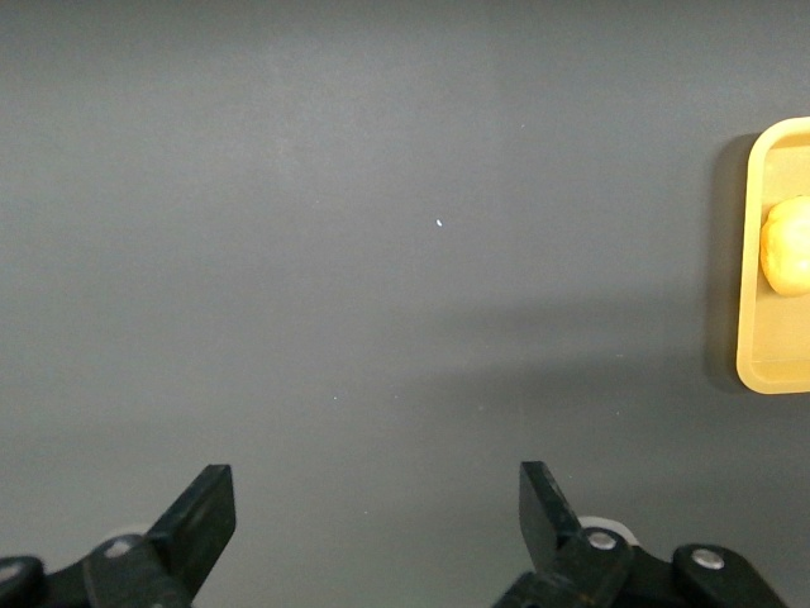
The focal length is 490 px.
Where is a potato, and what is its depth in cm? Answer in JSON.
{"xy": [787, 247], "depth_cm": 44.4}
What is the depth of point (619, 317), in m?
0.503
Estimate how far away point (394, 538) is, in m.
0.568
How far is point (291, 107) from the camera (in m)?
0.470
